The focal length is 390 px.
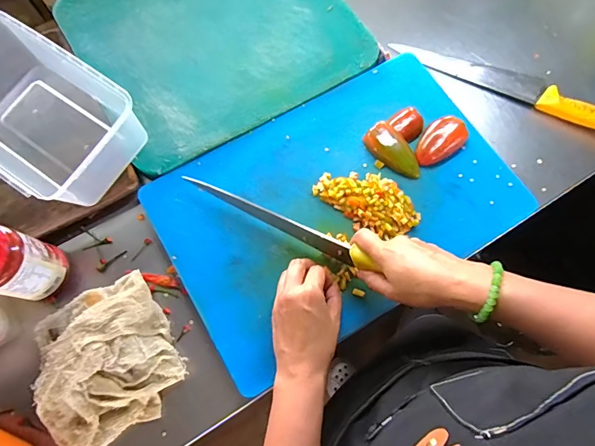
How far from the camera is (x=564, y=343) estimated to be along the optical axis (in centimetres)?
31.2

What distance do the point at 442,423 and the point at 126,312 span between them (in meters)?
0.356

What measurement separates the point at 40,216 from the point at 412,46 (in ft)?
1.947

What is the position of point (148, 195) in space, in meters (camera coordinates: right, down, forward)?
(-0.193, -0.036, 0.527)

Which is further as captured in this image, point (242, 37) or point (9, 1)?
point (9, 1)

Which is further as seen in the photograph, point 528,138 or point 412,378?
point 528,138

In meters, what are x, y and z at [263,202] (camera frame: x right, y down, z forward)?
(-0.044, -0.027, 0.524)

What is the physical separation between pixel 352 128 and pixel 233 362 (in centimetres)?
34.4

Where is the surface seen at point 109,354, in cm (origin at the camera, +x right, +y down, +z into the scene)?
(-20.6, 14.5, 44.8)

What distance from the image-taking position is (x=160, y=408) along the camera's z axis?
465mm

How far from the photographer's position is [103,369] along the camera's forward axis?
446mm

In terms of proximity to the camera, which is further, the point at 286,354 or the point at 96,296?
the point at 96,296

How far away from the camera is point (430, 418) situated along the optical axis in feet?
0.895

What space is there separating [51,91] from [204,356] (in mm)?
430

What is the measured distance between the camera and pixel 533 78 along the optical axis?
58.9cm

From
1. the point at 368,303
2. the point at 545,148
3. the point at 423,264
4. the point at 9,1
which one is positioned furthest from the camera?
the point at 9,1

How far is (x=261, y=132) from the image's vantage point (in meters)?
0.554

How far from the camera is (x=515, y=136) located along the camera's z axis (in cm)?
55.9

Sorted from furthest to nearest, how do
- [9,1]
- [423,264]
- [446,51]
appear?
[9,1] > [446,51] > [423,264]

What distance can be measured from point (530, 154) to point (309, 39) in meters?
0.364

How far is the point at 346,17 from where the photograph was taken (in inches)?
23.57

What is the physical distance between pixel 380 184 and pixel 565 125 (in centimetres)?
30.2

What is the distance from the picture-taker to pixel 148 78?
580 mm
